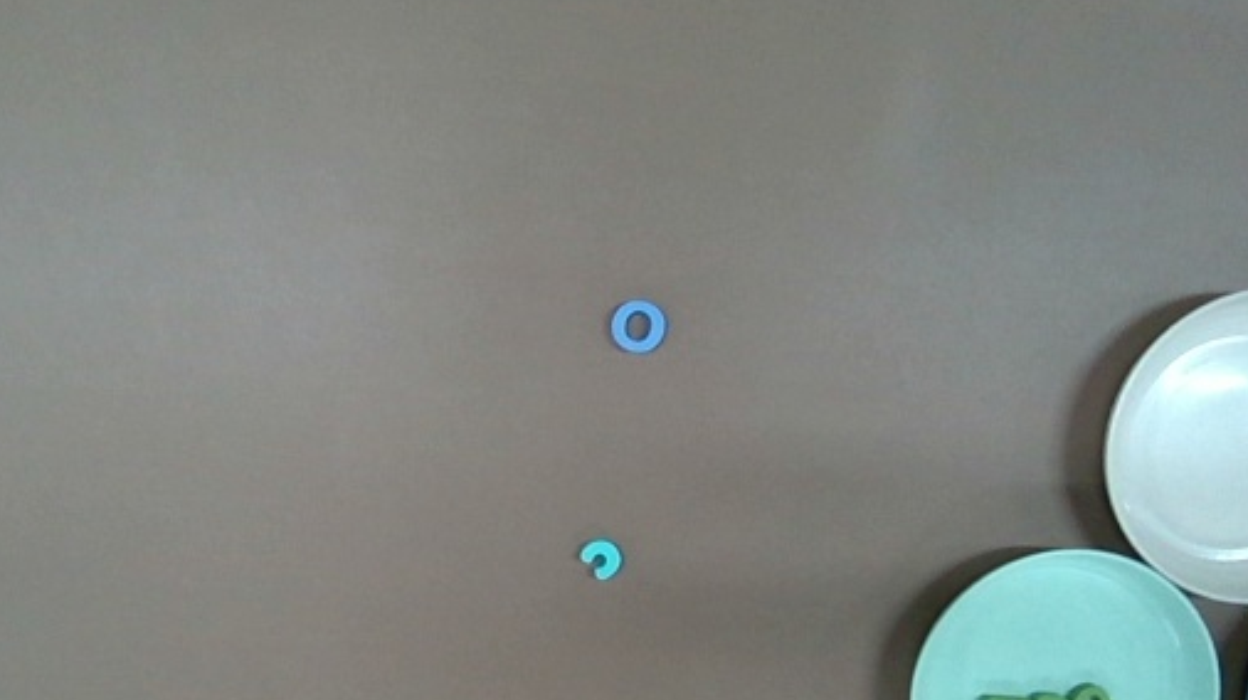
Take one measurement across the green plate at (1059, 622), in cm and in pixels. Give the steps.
Actual size ≈ 19.6 cm
Edges: (911, 698), (1219, 698)
Size in pixels = 1219 − 911 = 308 px
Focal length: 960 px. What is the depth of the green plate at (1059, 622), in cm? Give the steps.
Depth = focal length × actual size / size in pixels = 960 × 19.6 / 308 = 61.1 cm
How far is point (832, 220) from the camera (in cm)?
60.2
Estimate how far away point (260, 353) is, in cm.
61.1
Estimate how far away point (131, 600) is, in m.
0.630
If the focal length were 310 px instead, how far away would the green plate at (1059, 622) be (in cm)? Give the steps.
Depth = focal length × actual size / size in pixels = 310 × 19.6 / 308 = 19.7 cm
